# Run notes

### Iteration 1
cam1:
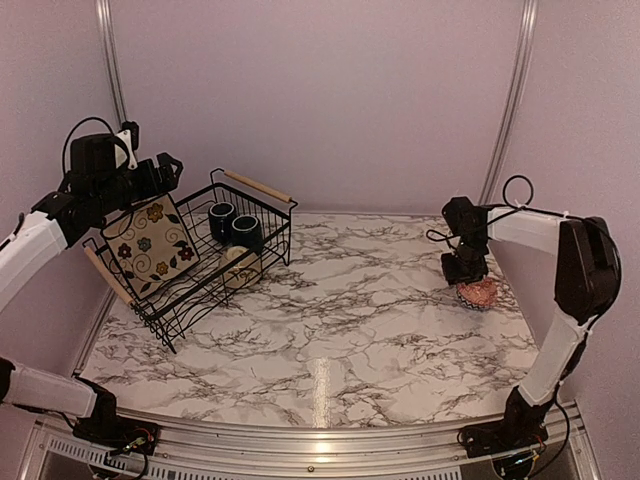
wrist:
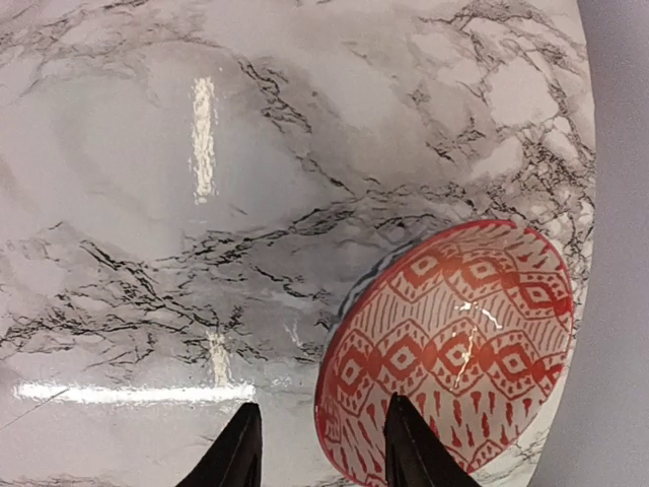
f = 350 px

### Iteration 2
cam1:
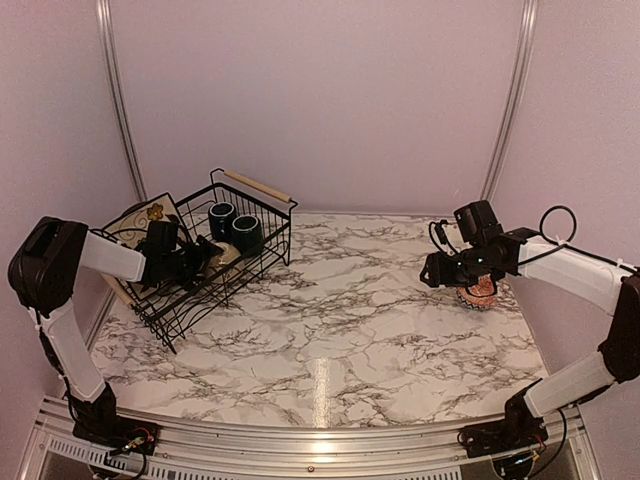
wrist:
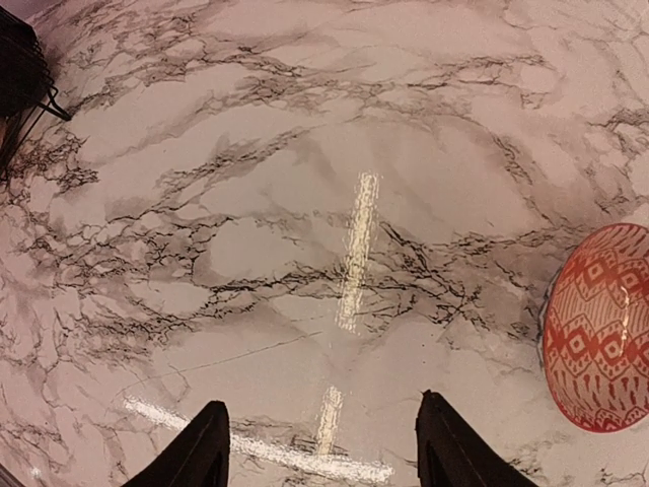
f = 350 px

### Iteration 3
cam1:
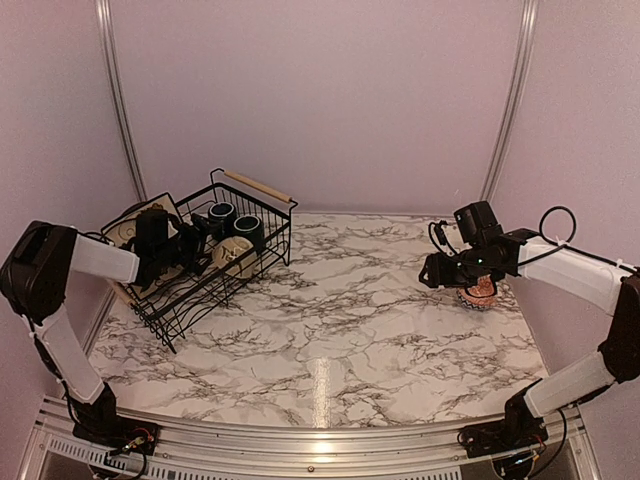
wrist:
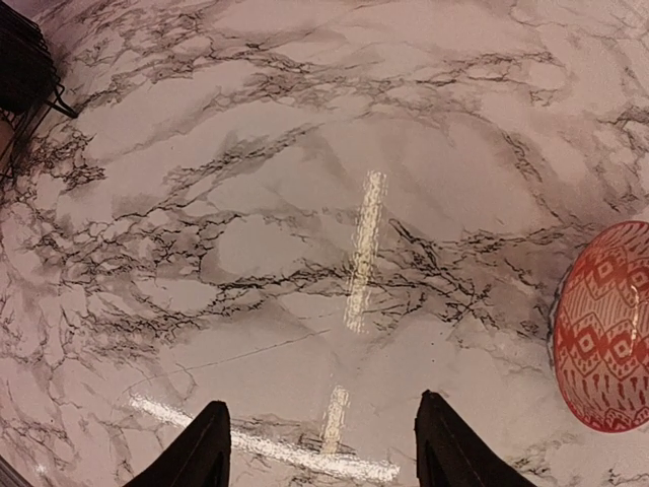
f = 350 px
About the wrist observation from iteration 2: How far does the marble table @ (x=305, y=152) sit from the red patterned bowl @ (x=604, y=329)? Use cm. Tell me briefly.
Best guess: 20.8 cm.
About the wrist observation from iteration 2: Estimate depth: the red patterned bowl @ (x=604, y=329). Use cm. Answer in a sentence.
Its depth is about 10.3 cm.
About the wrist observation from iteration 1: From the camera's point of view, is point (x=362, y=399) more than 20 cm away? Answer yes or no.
No
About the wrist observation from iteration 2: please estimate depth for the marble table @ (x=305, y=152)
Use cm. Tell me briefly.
24.2 cm from the camera.
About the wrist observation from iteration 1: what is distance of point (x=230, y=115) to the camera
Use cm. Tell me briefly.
Close to 13.5 cm.
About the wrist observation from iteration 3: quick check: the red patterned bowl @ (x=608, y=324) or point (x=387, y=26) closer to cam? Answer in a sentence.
That's the red patterned bowl @ (x=608, y=324).
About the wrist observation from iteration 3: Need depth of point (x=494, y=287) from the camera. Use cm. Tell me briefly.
Around 20.1 cm.
